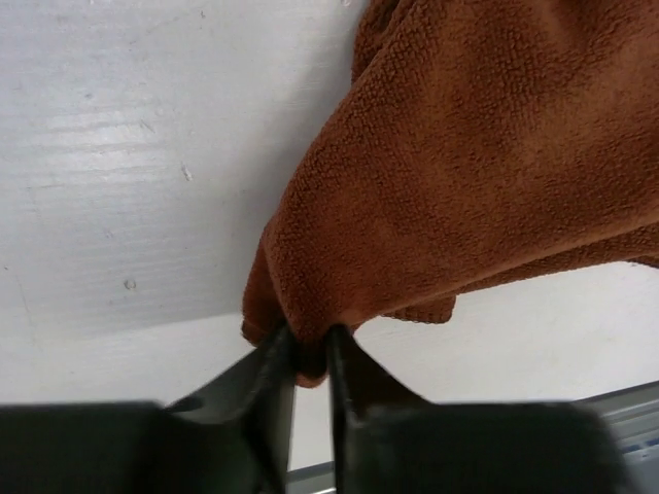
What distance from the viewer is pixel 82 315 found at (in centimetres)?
14.1

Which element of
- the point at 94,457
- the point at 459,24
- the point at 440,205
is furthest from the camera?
the point at 440,205

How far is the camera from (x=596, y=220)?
0.132 metres

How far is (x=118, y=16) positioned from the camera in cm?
9.8

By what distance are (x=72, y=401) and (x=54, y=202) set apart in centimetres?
9.6

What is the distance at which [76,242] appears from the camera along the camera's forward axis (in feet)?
0.413

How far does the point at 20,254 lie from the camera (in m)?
0.124

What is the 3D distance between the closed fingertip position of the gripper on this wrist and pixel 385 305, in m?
0.027

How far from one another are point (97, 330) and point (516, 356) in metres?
0.202

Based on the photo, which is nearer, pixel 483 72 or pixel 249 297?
pixel 483 72

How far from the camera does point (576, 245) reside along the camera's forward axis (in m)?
0.139

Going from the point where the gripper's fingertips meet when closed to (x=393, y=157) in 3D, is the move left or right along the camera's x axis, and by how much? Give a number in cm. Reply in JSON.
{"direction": "right", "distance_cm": 2.6}

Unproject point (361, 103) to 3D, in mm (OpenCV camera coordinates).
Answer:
(7, -42, 114)

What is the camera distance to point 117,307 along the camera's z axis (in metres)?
0.142

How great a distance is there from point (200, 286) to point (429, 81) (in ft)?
0.337

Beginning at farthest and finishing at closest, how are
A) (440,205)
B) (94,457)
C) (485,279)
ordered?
(485,279)
(440,205)
(94,457)

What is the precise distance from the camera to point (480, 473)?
30 mm

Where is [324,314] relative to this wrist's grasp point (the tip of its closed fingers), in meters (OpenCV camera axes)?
(0.005, -0.004, -0.019)

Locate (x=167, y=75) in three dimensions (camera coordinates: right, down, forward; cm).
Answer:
(-4.5, -4.7, 10.7)

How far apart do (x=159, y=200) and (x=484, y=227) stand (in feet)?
0.344

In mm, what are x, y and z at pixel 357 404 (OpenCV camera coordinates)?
(4, 27, 69)

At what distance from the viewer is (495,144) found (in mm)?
122

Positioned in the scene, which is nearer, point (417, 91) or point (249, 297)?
point (417, 91)

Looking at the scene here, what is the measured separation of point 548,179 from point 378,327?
92 mm

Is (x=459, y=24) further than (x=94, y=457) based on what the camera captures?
Yes

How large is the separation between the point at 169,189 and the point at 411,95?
0.256 feet

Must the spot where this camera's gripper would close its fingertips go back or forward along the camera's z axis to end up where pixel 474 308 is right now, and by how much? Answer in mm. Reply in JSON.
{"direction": "forward", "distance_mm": 40}
